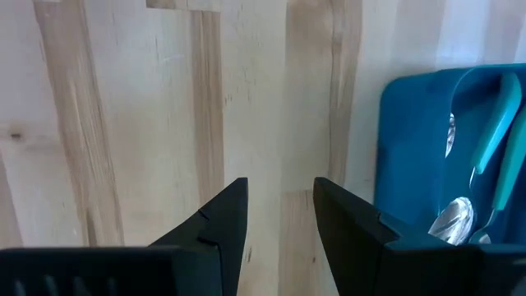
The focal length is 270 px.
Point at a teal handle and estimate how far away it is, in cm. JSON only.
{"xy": [510, 94], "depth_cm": 21.9}
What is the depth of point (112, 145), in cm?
17.1
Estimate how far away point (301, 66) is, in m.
0.191
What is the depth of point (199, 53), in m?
0.171
